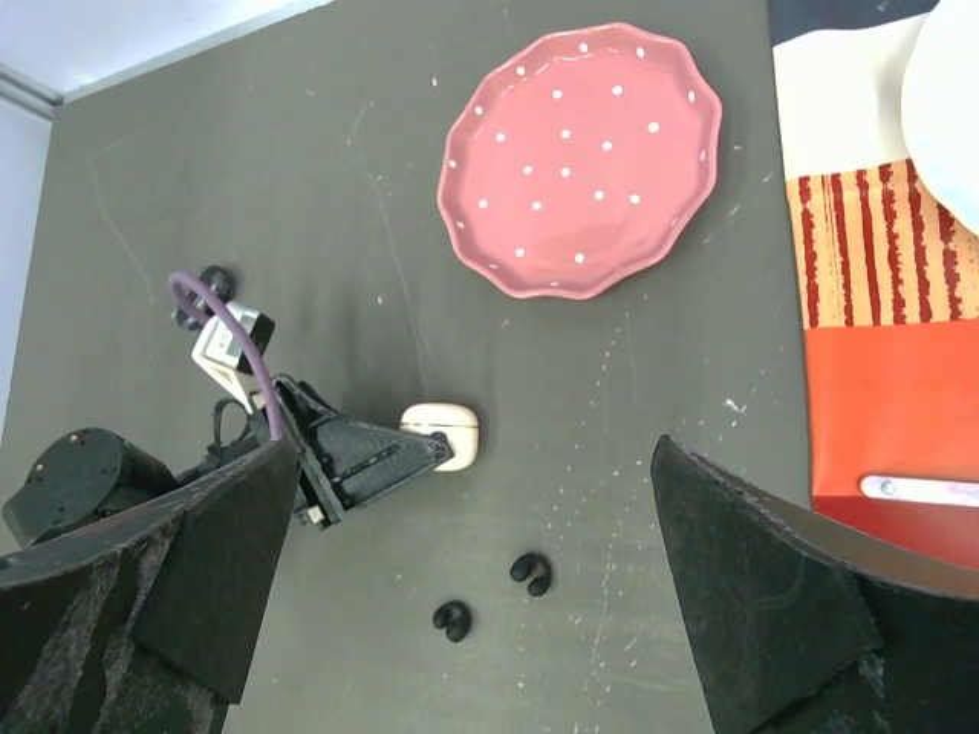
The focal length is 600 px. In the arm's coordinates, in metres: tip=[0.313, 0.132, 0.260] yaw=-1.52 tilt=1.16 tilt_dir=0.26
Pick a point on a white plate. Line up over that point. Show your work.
White plate: at (939, 90)
Going straight down, the gripper lands at: (653, 491)
Gap right in the image ≈ 0.165 m
Gap up in the image ≈ 0.197 m
Image right, in the arm's axes = (cos(yaw), sin(yaw)) = (cos(-1.52), sin(-1.52)) = (0.051, -0.999)
Image up, in the arm's axes = (-sin(yaw), cos(yaw)) = (0.999, 0.051)
Move = gap right × image right + gap up × image up = 0.165 × (0.051, -0.999) + 0.197 × (0.999, 0.051) = (0.205, -0.155) m
Goal = tip + move = (0.313, 0.132) + (0.205, -0.155) = (0.518, -0.023) m
Length of the move = √(0.205² + (-0.155)²) = 0.257 m
Lined up before moving (within 0.02 m)? 0.257 ≥ 0.02, so no
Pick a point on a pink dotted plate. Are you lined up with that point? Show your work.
Pink dotted plate: at (578, 167)
Going straight down, the gripper lands at: (653, 491)
Gap right in the image ≈ -0.033 m
Gap up in the image ≈ 0.219 m
Image right, in the arm's axes = (cos(yaw), sin(yaw)) = (cos(-1.52), sin(-1.52)) = (0.051, -0.999)
Image up, in the arm's axes = (-sin(yaw), cos(yaw)) = (0.999, 0.051)
Move = gap right × image right + gap up × image up = -0.033 × (0.051, -0.999) + 0.219 × (0.999, 0.051) = (0.217, 0.044) m
Goal = tip + move = (0.313, 0.132) + (0.217, 0.044) = (0.530, 0.176) m
Length of the move = √(0.217² + 0.044²) = 0.221 m
Lined up (within 0.02 m)? 0.221 ≥ 0.02, so no
